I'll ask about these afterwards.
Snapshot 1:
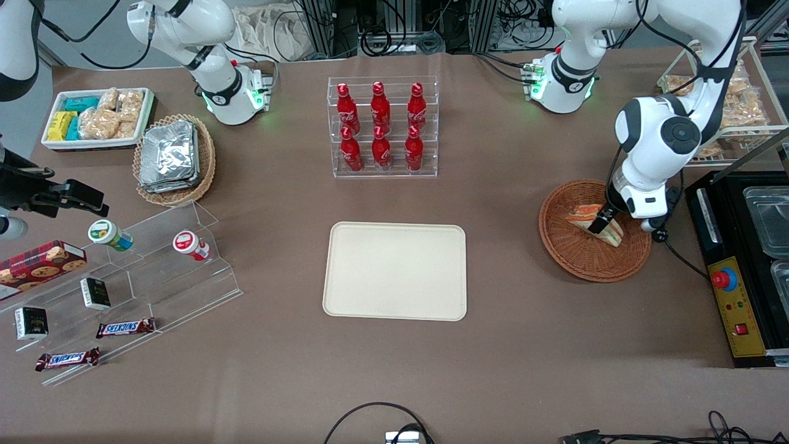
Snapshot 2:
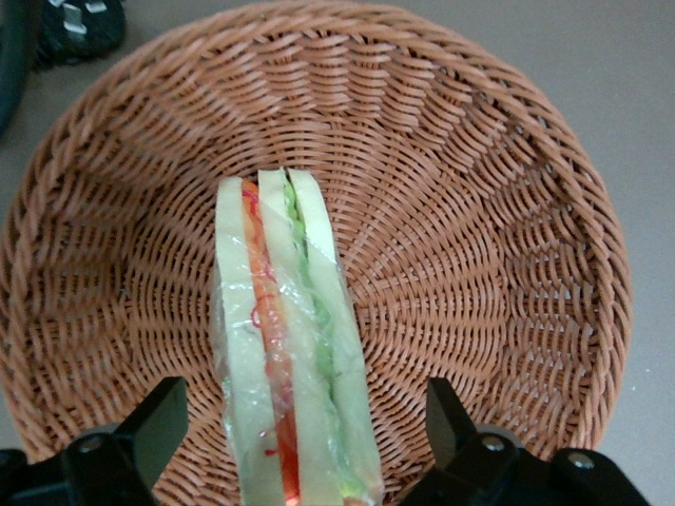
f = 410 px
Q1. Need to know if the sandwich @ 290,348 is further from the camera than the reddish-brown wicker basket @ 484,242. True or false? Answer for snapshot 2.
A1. False

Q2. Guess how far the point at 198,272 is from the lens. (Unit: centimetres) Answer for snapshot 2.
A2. Somewhere near 22.6 centimetres.

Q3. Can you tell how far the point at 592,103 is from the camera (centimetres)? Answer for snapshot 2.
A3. Looks like 23.5 centimetres.

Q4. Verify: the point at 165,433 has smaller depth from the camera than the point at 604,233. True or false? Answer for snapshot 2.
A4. True

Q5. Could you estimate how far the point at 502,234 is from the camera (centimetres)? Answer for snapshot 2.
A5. I'd estimate 22.5 centimetres.

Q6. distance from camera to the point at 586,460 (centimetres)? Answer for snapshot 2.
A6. The camera is 9.7 centimetres from the point at 586,460.

